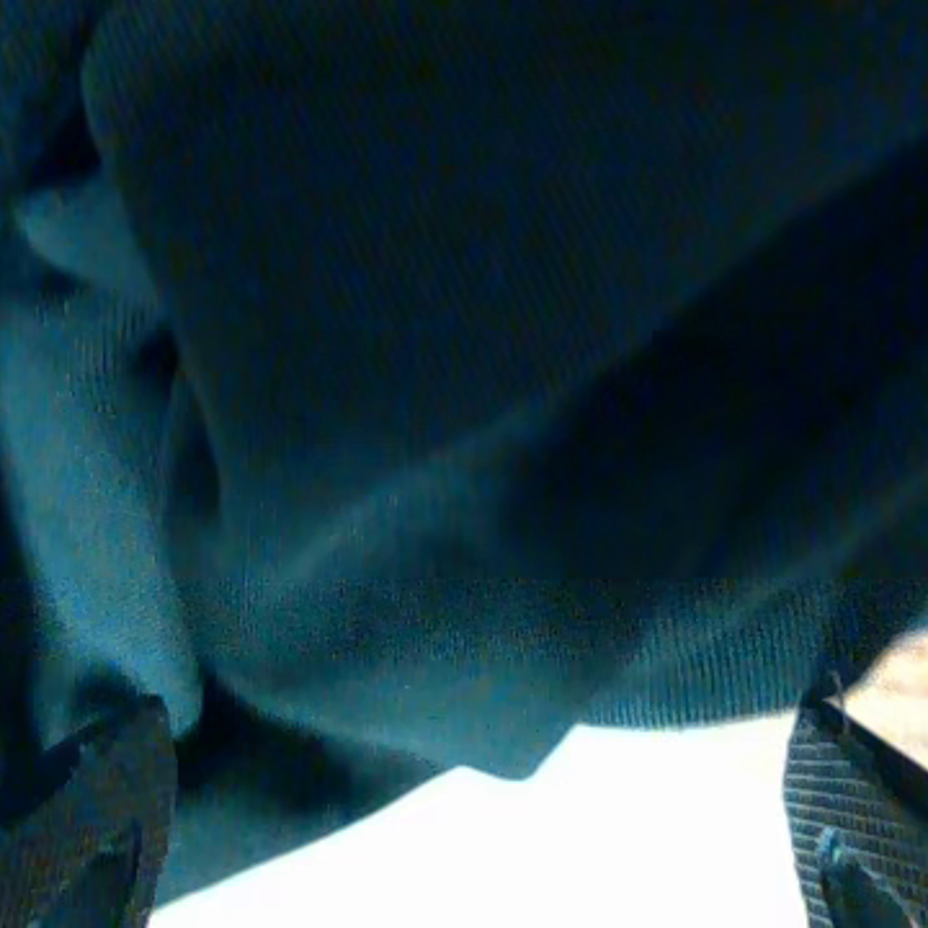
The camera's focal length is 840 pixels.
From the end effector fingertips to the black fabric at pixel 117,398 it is 58 mm.
